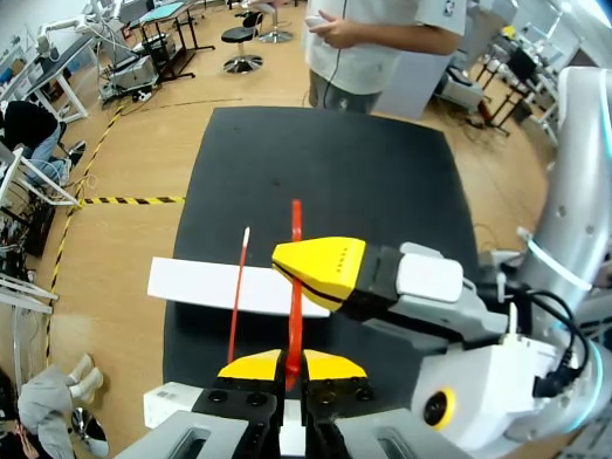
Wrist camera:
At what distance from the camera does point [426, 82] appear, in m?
Approx. 1.378 m.
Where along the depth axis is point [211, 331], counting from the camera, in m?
Approx. 0.403 m.
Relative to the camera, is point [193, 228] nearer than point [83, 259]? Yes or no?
Yes.
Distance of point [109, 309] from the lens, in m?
Approx. 1.059 m.
